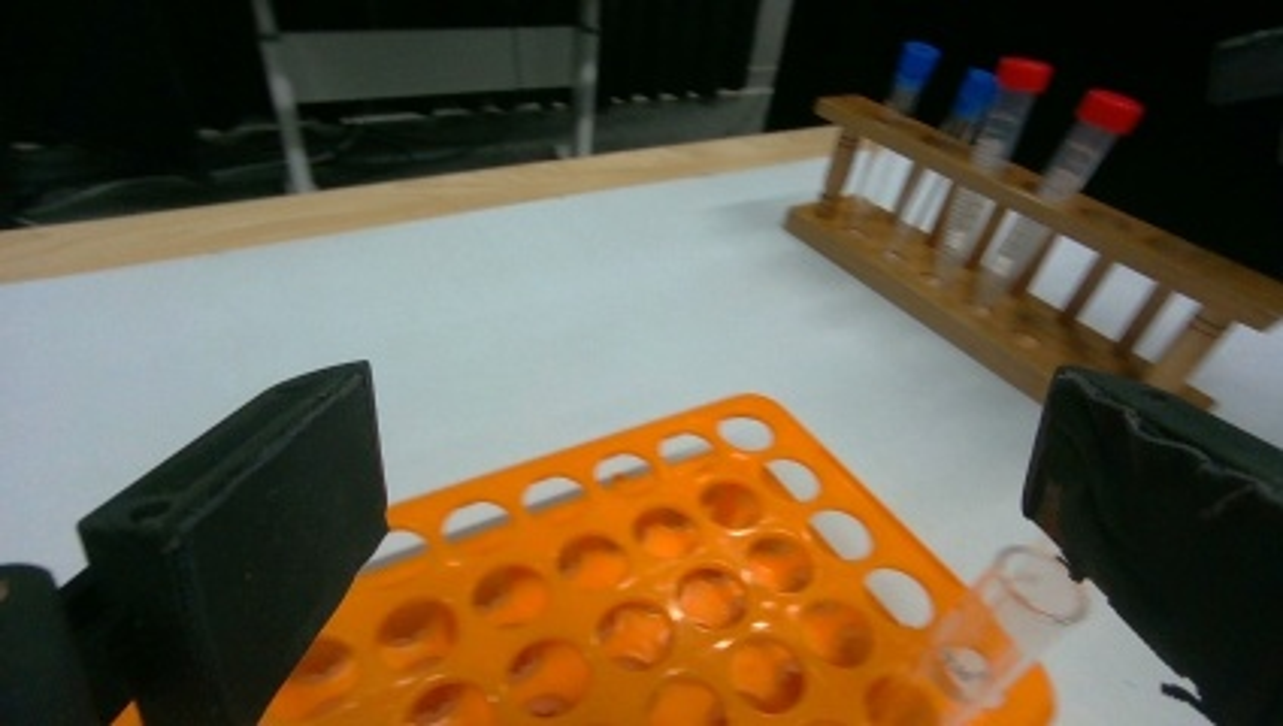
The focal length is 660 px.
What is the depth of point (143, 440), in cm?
24.3
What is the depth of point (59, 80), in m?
1.392
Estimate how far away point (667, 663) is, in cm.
15.0
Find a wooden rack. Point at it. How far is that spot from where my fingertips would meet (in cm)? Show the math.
Where the fingertips would meet: at (697, 408), depth ≈ 11.4 cm
Wooden rack: at (1027, 337), depth ≈ 34.3 cm
Ahead = object depth - fingertip depth = 34.3 - 11.4 = 22.9 cm
Right of the fingertips ≈ 19.2 cm
Down from the fingertips ≈ -2.2 cm
Straight-line distance = sqrt(ahead^2 + right^2 + down^2) = sqrt(22.9^2 + 19.2^2 + (-2.2)^2) = 30.0 cm
